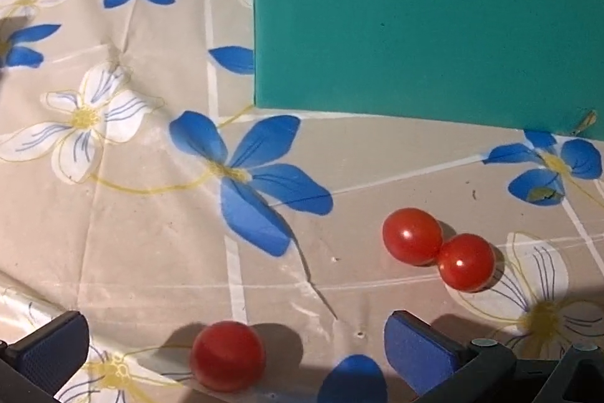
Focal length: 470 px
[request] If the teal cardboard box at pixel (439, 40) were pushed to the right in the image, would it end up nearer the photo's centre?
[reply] no
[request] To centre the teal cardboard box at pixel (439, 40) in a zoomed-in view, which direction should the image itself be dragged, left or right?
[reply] left
